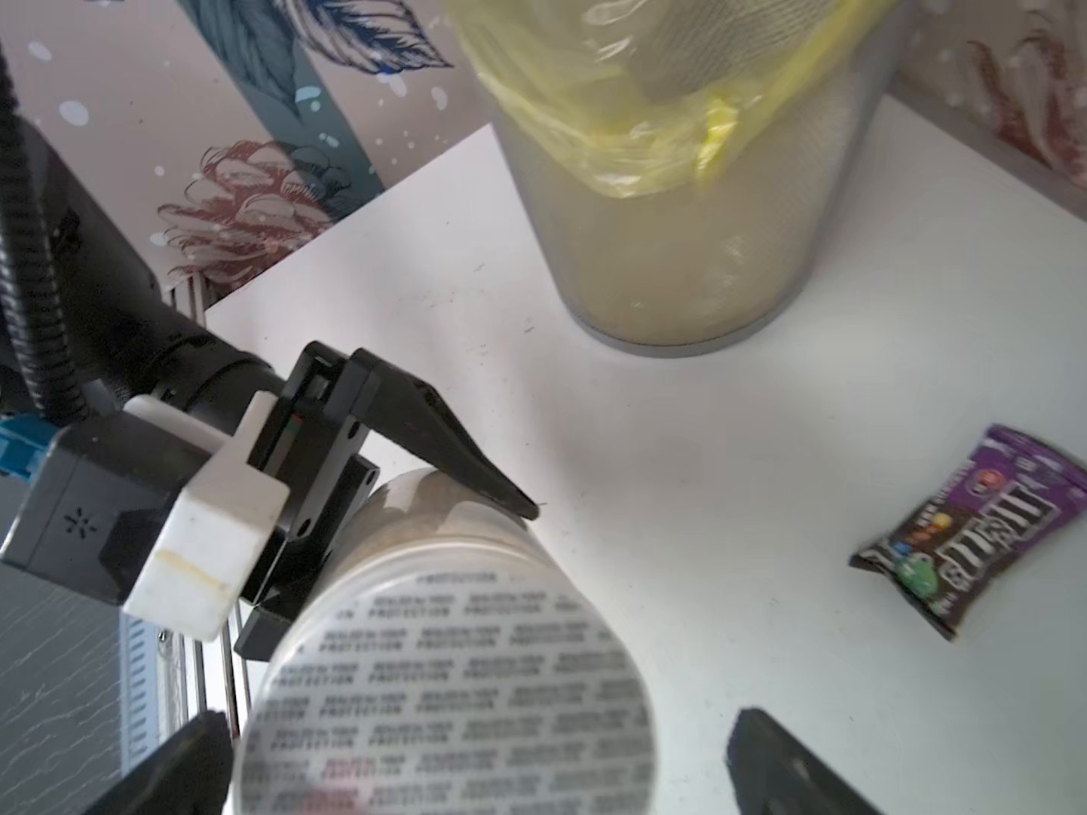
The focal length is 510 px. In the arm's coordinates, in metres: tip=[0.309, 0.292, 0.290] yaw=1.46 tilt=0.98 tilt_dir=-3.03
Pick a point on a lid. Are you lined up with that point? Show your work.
Lid: at (442, 746)
Where the gripper would land if lowered vertically: (488, 735)
Gap right in the image ≈ -0.009 m
Gap up in the image ≈ -0.002 m
Image right, in the arm's axes = (cos(yaw), sin(yaw)) = (cos(1.46), sin(1.46)) = (0.111, 0.994)
Image up, in the arm's axes = (-sin(yaw), cos(yaw)) = (-0.994, 0.111)
Move = gap right × image right + gap up × image up = -0.009 × (0.111, 0.994) + (-0.002) × (-0.994, 0.111) = (0.001, -0.009) m
New position = tip + move = (0.309, 0.292) + (0.001, -0.009) = (0.310, 0.283) m
Length of the move = √(0.001² + (-0.009)²) = 0.009 m
Lined up (within 0.02 m)? 0.009 < 0.02, so yes
